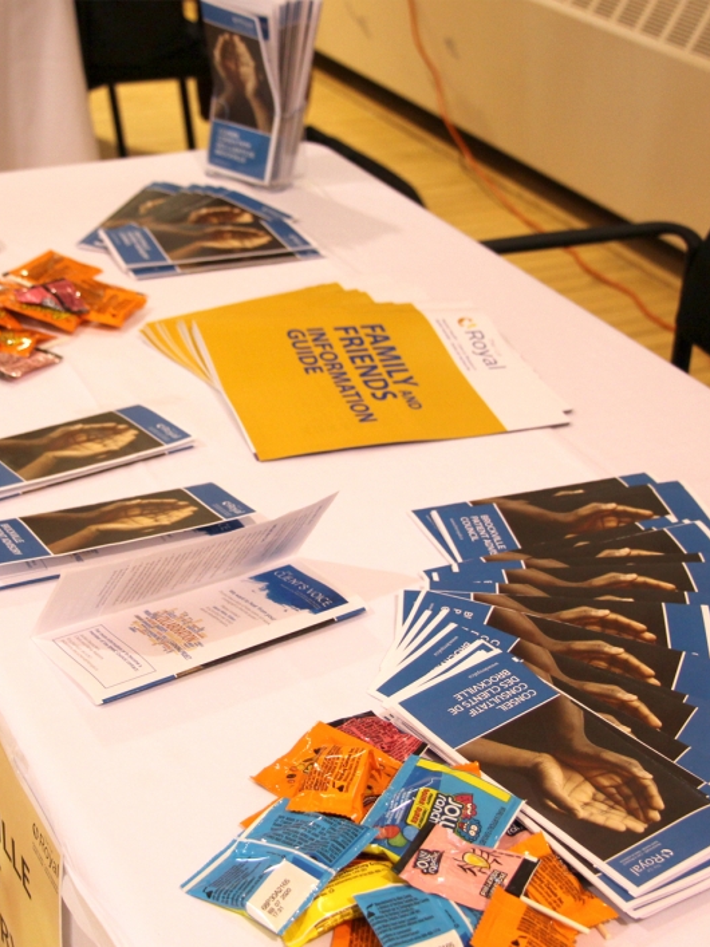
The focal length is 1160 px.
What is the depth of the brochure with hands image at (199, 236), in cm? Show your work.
Edge pixels: (80, 242), (291, 217)
Real size ~ 26.7 cm
Apparent size = sqrt((291 - 80)**2 + (242 - 217)**2) = 212 px
Depth = focal length * real size / apparent size = 1160 * 26.7 / 212 = 146.1 cm
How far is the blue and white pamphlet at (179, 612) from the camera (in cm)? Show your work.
Edge pixels: (42, 650), (314, 571)
Real size ~ 20.5 cm
Apparent size = sqrt((314 - 42)**2 + (650 - 571)**2) = 283 px
Depth = focal length * real size / apparent size = 1160 * 20.5 / 283 = 84.0 cm
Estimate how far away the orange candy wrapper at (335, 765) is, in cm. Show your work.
Edge pixels: (278, 758), (360, 821)
Real size ~ 6.4 cm
Apparent size = sqrt((360 - 278)**2 + (821 - 758)**2) = 103 px
Depth = focal length * real size / apparent size = 1160 * 6.4 / 103 = 72.1 cm
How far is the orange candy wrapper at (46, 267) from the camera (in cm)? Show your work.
Edge pixels: (3, 275), (99, 268)
Real size ~ 11.1 cm
Apparent size = sqrt((99 - 3)**2 + (275 - 268)**2) = 96 px
Depth = focal length * real size / apparent size = 1160 * 11.1 / 96 = 134.1 cm
